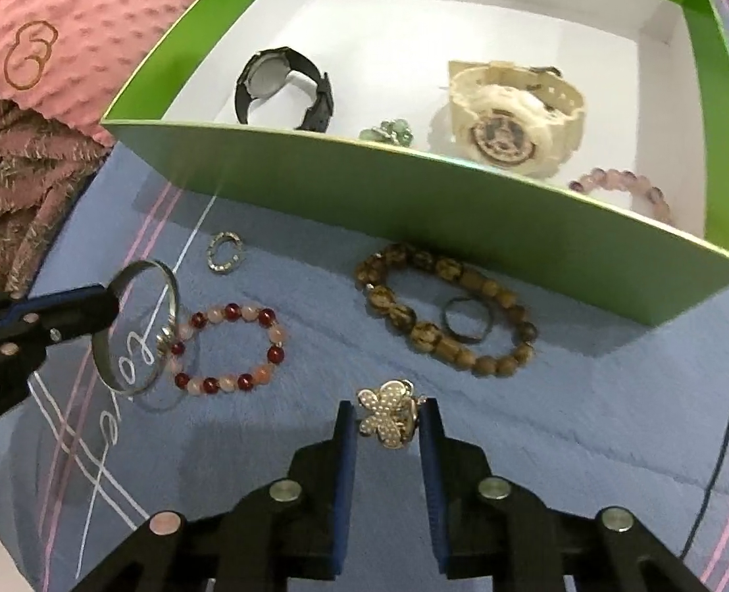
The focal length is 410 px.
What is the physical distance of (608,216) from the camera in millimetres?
91

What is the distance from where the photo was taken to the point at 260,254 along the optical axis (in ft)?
0.646

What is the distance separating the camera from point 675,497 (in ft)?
0.378

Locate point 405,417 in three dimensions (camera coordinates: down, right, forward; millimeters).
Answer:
(37, 12, 121)

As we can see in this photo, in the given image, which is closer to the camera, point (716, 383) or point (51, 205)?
point (716, 383)

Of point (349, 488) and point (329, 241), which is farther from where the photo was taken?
point (329, 241)

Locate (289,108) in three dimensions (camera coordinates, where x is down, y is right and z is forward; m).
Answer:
(-0.112, -0.046, 0.222)

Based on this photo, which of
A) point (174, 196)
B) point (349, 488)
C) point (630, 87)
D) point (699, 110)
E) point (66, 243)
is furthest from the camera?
point (66, 243)

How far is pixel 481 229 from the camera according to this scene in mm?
134

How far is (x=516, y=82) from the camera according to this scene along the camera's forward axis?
17.3 centimetres

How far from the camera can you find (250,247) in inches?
7.86

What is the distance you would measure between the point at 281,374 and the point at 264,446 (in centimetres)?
3.4

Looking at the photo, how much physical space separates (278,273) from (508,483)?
145mm

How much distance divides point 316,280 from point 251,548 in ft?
0.440

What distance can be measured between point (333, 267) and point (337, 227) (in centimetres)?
2.0

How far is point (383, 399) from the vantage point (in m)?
0.124

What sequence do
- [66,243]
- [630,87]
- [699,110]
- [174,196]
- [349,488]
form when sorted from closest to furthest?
[349,488] → [699,110] → [630,87] → [174,196] → [66,243]

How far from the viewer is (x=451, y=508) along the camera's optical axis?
0.072 meters

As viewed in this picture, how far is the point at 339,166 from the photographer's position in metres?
0.130

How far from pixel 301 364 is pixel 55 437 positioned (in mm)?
197

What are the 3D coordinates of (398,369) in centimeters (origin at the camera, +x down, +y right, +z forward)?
(3.0, 1.4, 16.3)

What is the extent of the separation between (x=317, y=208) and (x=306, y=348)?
6.2 cm
